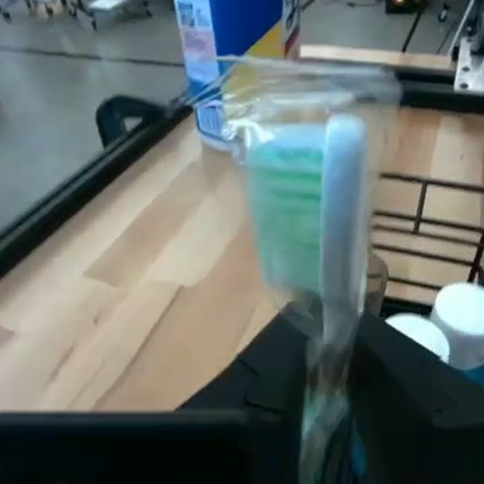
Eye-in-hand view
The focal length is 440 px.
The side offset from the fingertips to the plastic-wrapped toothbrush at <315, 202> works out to 0.004 m left.
